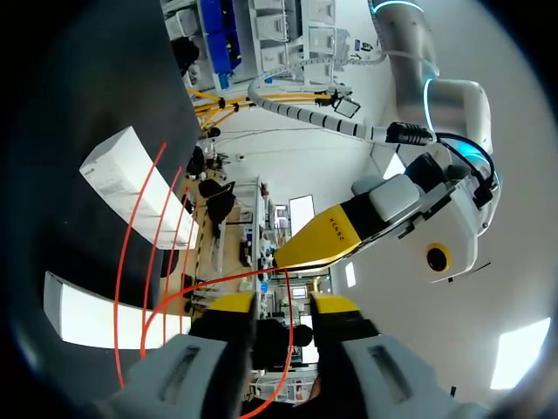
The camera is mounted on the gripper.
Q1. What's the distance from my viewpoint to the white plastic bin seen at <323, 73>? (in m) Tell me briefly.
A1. About 1.315 m from the camera.

